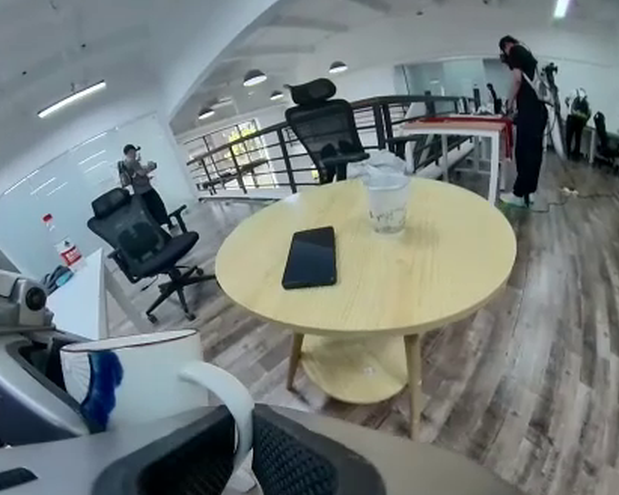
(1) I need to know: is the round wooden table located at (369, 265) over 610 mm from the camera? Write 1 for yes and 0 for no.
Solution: 0
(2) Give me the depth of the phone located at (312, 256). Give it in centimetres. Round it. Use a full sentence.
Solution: Seen from the camera, the phone located at (312, 256) lies at a depth of 37 cm.
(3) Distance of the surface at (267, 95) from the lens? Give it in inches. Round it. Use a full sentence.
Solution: In this image, the depth of the surface at (267, 95) is roughly 236 in.
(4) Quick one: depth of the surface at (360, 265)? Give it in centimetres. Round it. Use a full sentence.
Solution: Along the camera's viewing axis, the surface at (360, 265) is 34 cm out.
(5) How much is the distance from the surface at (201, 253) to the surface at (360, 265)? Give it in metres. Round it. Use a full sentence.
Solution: Measured in 3D, the distance from the surface at (201, 253) to the surface at (360, 265) is 2.49 m.
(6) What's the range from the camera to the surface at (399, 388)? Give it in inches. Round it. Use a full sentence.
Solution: From the viewpoint of this photo, the surface at (399, 388) is 23 in away.
